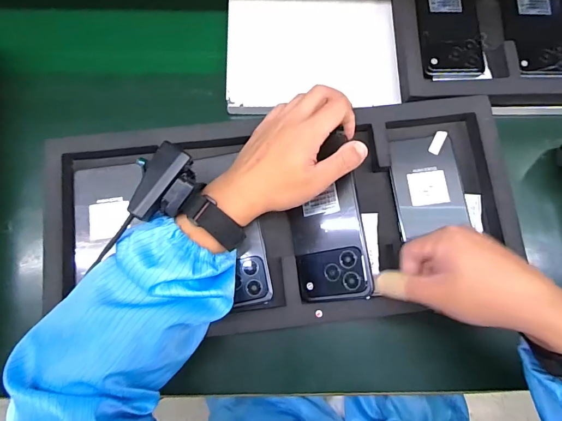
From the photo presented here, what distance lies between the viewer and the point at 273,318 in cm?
34.9

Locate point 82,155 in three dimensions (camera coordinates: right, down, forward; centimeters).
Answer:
(-22.1, -6.1, 39.7)

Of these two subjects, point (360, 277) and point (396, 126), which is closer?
point (360, 277)

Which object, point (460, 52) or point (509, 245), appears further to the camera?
point (460, 52)

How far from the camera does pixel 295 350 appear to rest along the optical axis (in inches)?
16.49

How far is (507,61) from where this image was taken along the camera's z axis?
42.8 centimetres

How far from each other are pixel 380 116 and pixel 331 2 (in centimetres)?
19.4

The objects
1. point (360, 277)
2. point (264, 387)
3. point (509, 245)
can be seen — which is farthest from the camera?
point (264, 387)

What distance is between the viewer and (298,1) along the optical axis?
47.1 cm

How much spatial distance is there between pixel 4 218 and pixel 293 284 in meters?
0.367

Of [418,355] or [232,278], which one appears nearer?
[232,278]

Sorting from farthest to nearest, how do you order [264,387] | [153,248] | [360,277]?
[264,387]
[360,277]
[153,248]

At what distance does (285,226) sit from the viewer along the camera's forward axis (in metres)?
0.379

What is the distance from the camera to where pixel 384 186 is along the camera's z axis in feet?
1.291

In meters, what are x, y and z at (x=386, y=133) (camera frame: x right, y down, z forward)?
(0.116, -0.084, 0.391)

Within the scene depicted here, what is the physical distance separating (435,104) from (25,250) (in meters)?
0.536

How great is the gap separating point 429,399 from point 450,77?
1.452 ft

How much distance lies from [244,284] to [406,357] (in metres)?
0.212

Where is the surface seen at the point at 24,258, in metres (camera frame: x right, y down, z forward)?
(-0.328, 0.061, 0.456)

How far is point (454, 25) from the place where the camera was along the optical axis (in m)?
0.447

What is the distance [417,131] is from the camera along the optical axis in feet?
1.308

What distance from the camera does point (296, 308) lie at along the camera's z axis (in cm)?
35.0

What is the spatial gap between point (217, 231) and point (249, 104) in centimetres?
19.0
